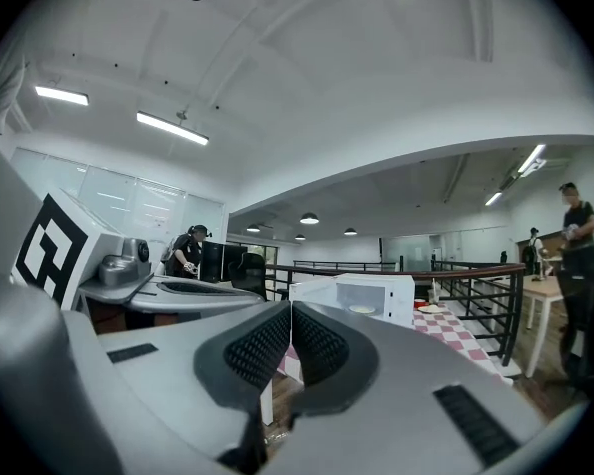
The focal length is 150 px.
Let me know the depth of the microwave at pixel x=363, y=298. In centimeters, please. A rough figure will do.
About 98 centimeters.
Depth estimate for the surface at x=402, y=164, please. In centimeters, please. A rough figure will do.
Close to 139 centimeters.
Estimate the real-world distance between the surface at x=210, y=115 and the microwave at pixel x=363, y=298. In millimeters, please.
Just about 3794 millimeters.
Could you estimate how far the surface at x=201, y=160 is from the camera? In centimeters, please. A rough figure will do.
Roughly 299 centimeters.
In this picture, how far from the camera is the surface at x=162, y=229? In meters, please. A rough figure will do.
It's 2.42 meters away.
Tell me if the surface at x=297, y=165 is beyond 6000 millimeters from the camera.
nope
